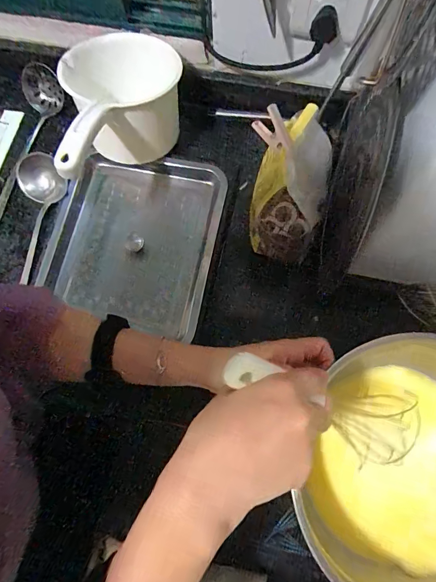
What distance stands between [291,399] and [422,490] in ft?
0.893

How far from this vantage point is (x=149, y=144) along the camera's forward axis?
0.524 m

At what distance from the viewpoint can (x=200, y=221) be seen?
0.567 meters

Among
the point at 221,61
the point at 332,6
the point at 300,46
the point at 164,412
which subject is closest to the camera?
the point at 164,412

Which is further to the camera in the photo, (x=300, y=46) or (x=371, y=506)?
(x=300, y=46)

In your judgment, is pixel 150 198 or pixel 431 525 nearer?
pixel 431 525

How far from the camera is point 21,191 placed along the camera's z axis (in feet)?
1.898

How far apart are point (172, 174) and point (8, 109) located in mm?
310

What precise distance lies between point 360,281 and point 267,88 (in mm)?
329

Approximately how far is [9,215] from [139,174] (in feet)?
0.698

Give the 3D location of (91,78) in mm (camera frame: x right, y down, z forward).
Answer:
(-187, -313, 549)

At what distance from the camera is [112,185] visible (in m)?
0.580

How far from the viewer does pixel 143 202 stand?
1.902 ft

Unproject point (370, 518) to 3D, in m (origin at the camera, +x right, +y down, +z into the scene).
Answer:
(0.161, 0.239, 0.360)

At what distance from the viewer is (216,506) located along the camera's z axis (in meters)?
0.201

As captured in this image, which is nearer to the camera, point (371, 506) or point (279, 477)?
point (279, 477)

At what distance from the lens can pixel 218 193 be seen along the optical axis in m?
0.559

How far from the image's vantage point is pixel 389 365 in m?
0.407

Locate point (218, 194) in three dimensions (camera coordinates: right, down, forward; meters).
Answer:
(0.001, -0.148, 0.560)

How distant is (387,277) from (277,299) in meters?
0.149

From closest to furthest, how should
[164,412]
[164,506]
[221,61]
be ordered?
[164,506], [164,412], [221,61]

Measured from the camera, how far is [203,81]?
1.891 ft

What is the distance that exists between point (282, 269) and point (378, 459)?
0.272 m
